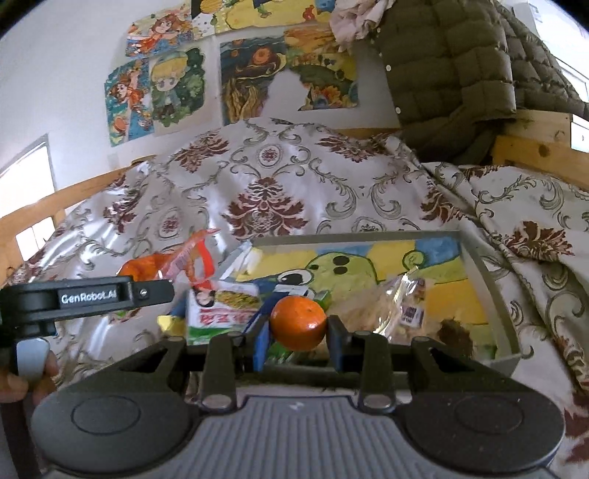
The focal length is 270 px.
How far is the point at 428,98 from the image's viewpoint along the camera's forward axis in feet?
1.913

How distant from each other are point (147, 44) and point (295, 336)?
1294 millimetres

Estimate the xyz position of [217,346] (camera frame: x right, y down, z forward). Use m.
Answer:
(-0.026, 0.029, 0.082)

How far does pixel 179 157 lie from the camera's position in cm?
65.9

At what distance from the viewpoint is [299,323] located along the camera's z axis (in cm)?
12.5

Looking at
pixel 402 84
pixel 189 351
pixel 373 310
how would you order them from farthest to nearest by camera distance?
pixel 402 84
pixel 373 310
pixel 189 351

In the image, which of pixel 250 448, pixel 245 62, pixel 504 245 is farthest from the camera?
pixel 245 62

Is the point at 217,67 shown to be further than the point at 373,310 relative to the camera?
Yes

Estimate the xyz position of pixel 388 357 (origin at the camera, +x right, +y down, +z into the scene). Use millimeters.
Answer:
(27, 31, 75)

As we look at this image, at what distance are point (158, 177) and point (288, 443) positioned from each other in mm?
676

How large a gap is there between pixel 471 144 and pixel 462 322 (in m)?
0.514

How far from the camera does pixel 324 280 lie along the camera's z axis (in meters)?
0.372

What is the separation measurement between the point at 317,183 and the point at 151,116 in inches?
33.93

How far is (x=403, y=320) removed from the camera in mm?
206

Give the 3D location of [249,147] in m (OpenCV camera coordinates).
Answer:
(-0.121, -0.266, 0.628)

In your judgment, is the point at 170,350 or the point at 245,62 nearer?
the point at 170,350

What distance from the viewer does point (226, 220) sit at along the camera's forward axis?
498 millimetres

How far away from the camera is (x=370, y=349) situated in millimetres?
82

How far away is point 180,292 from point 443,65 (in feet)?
2.491

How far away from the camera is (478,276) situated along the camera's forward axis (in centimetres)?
28.2

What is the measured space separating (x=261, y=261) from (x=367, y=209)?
224mm

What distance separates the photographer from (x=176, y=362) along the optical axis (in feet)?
0.230

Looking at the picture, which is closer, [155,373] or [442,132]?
[155,373]
